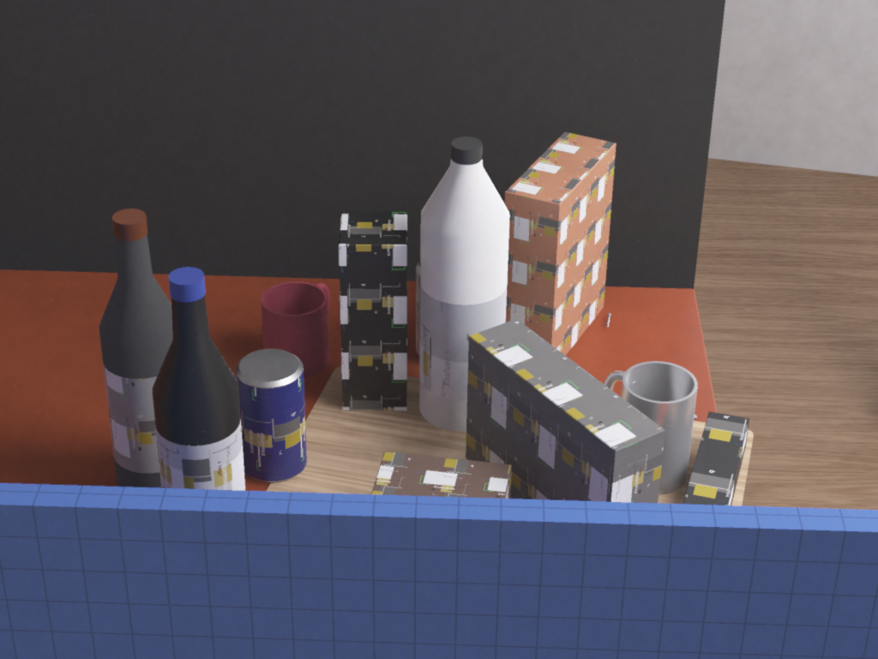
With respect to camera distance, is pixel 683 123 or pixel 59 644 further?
pixel 683 123

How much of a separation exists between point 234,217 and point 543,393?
64.5 cm

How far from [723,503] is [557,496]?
159 mm

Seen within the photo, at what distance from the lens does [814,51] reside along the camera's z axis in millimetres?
4047

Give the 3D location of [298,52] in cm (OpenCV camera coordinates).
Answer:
(-16.2, -32.0, 191.8)

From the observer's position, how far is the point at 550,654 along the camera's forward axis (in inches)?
39.49

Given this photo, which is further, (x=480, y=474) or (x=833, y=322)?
(x=833, y=322)

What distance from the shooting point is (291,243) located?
2.05 meters

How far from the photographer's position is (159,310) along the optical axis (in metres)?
1.53

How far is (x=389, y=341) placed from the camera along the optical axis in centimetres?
171.4

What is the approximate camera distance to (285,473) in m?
1.65

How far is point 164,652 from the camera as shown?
1.01 m

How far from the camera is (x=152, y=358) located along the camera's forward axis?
1.53 metres

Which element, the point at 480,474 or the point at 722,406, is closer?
the point at 480,474

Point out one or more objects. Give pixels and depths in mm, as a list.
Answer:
- bottle (134,353): 1528 mm
- mug (297,323): 1775 mm

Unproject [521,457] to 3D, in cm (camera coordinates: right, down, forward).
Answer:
(8.0, 12.3, 159.7)

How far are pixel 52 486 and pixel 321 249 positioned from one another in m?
1.11

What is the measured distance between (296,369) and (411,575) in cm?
65.4
